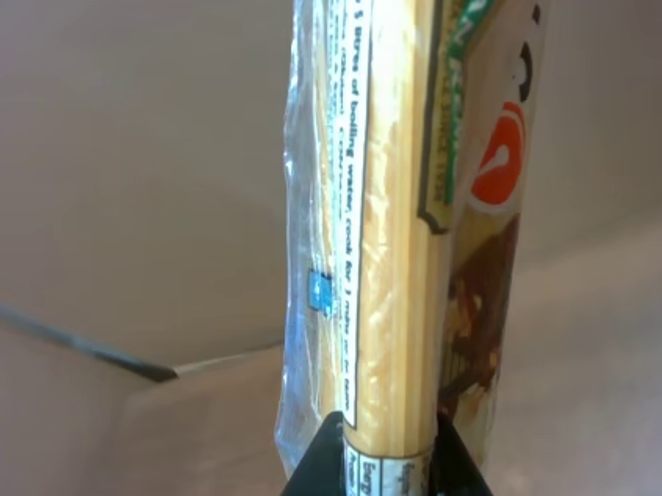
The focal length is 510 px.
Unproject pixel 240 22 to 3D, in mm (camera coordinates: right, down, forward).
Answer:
(-67, -169, 392)

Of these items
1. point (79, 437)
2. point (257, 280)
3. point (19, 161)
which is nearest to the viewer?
point (19, 161)

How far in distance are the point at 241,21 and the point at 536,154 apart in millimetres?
270

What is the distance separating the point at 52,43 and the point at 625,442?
57.7 cm

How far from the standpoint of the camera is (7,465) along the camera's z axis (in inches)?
38.95

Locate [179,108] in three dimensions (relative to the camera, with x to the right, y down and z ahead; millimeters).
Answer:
(-132, -123, 468)

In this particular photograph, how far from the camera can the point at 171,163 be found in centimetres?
52.8

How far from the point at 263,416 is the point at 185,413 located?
8.91 inches

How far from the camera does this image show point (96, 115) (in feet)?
1.626

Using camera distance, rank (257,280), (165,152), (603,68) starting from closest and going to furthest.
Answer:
(603,68) → (165,152) → (257,280)

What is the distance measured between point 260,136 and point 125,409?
83.3 centimetres

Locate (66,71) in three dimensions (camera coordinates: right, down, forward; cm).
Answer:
(-22.4, -15.1, 46.2)

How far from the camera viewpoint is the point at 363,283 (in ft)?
0.197

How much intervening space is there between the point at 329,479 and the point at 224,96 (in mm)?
421

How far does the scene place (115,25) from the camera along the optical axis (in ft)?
1.368

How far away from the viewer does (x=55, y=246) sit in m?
0.696

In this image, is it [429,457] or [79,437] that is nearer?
[429,457]

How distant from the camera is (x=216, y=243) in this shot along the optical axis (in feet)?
2.062

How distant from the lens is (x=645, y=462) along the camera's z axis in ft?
1.246

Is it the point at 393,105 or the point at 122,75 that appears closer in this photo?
the point at 393,105

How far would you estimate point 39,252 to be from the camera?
718 millimetres

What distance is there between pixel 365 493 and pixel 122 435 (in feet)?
3.653

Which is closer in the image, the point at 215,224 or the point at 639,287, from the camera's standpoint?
the point at 639,287
